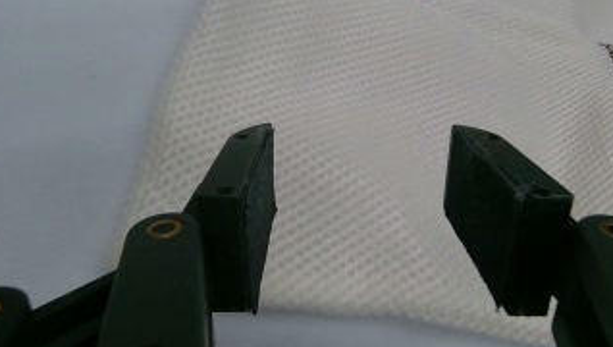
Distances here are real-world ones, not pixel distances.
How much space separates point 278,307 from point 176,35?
0.133 m

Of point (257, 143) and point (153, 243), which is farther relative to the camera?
point (257, 143)

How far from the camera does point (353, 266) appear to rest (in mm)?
173

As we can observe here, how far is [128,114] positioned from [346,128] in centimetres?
9.6

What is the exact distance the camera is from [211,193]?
0.255ft

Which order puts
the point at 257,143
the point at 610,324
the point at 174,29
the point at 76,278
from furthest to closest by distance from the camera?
the point at 174,29, the point at 76,278, the point at 257,143, the point at 610,324

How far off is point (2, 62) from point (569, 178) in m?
0.275

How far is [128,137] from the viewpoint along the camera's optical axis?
175 mm

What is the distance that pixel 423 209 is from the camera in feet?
0.631

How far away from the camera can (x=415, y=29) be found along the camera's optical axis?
0.756ft

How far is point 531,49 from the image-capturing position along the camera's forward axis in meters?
0.253

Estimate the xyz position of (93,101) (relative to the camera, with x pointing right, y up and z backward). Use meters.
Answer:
(-0.089, 0.030, -0.176)

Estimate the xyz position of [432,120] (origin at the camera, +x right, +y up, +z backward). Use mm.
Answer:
(65, 28, -214)

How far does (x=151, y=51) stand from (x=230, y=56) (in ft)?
0.120

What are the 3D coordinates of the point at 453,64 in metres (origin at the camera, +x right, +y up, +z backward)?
(0.083, 0.061, -0.230)

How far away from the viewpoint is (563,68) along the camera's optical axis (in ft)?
0.821

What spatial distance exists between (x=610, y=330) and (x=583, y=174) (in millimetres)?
199

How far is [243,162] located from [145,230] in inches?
0.97

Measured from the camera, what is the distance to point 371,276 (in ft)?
0.569

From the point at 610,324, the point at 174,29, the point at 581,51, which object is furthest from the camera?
the point at 581,51

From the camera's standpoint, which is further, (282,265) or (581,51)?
(581,51)

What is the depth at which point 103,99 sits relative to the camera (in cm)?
17.8

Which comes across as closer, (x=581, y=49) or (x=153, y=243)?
(x=153, y=243)
